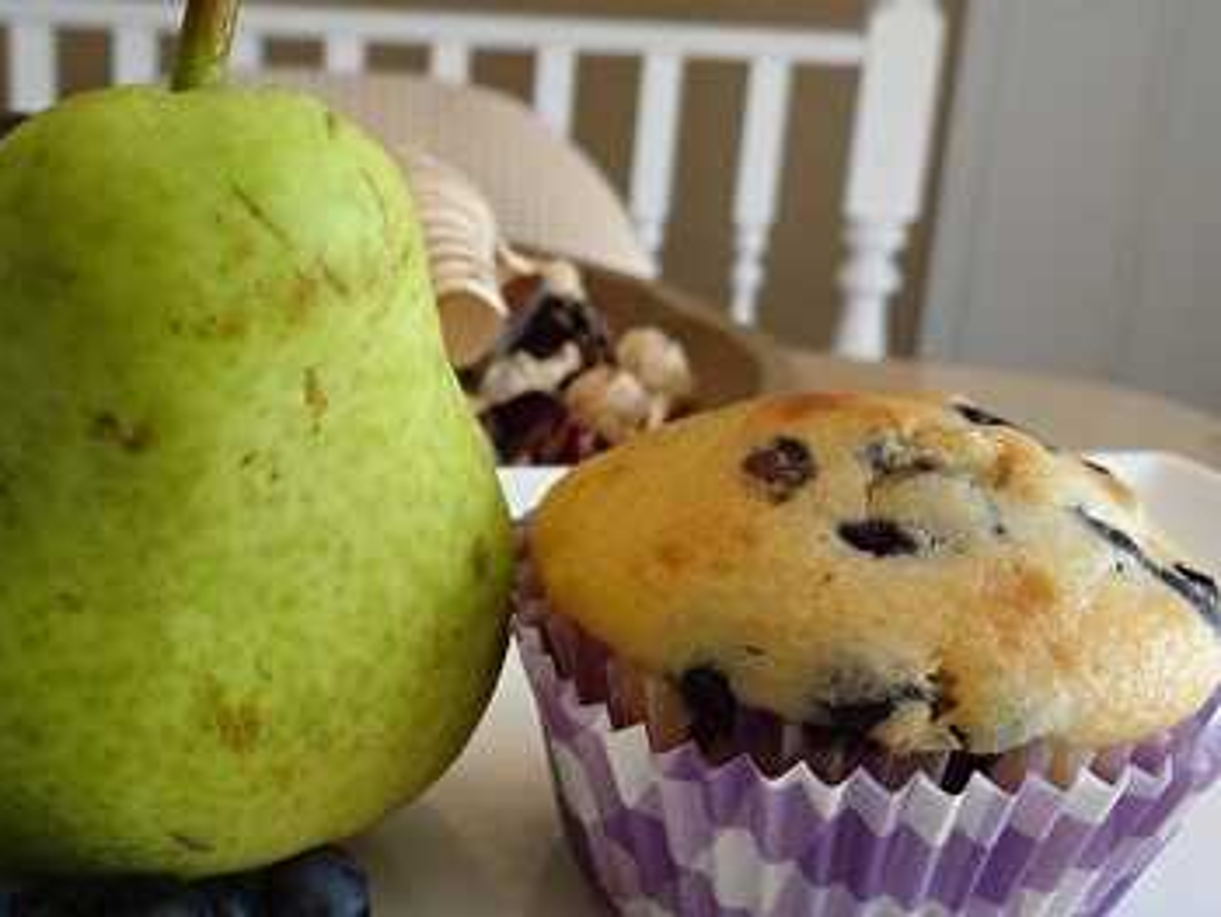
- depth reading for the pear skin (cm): 27.6
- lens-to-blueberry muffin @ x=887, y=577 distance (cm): 29.7
